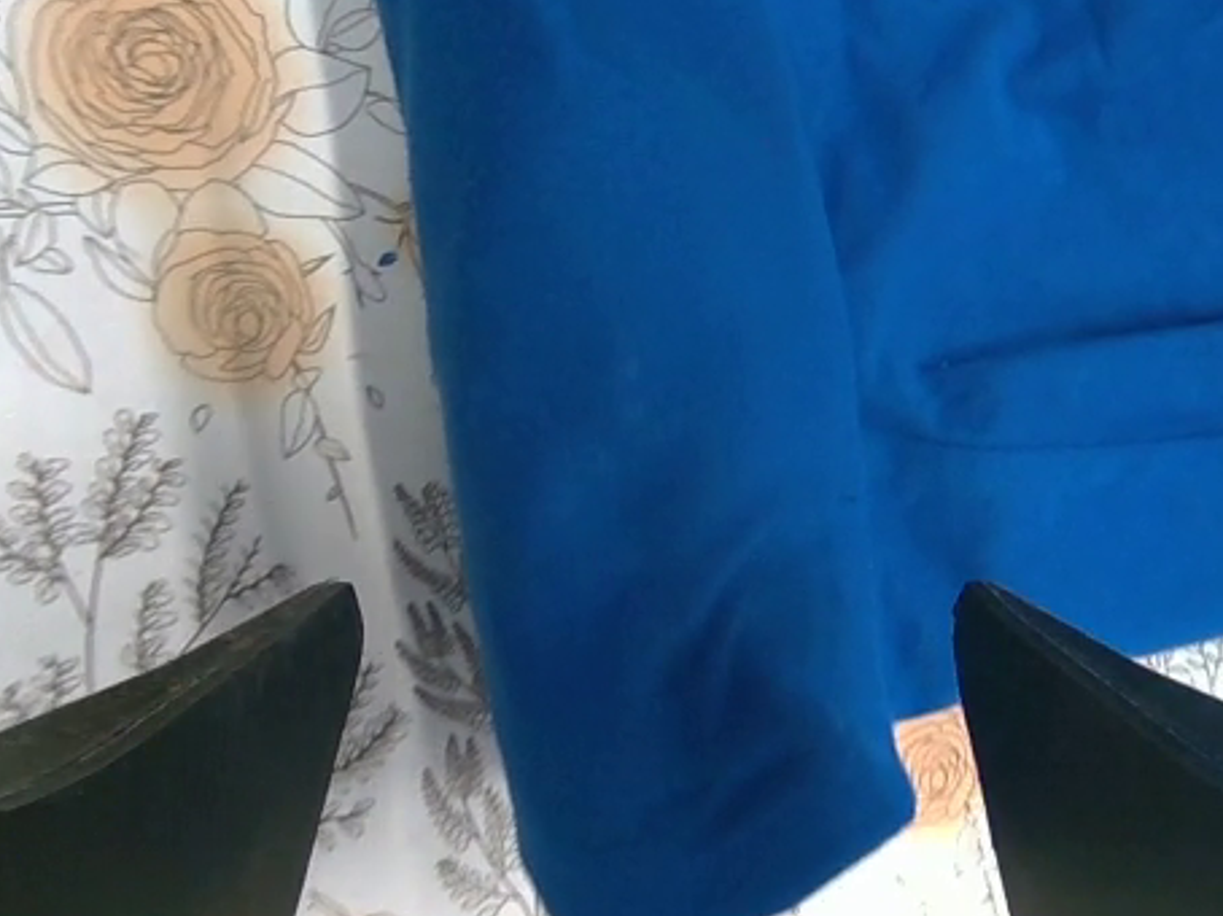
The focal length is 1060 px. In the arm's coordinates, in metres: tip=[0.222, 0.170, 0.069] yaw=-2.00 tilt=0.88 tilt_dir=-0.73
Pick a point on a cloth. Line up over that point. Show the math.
Cloth: at (981, 189)
Where the gripper would land: (653, 608)
Error right in the picture ~ 0.085 m
Error up in the picture ~ 0.074 m
Picture right, in the arm's axes = (cos(yaw), sin(yaw)) = (cos(-2.00), sin(-2.00)) = (-0.416, -0.909)
Picture up, in the arm's axes = (-sin(yaw), cos(yaw)) = (0.909, -0.416)
Move = error right * picture right + error up * picture up = 0.085 * (-0.416, -0.909) + 0.074 * (0.909, -0.416) = (0.032, -0.108) m
Goal = tip + move = (0.222, 0.170) + (0.032, -0.108) = (0.254, 0.062) m
Length of the move = sqrt(0.032**2 + (-0.108)**2) = 0.113 m
Lined up before moving (within 0.02 m)? 0.113 >= 0.02, so no
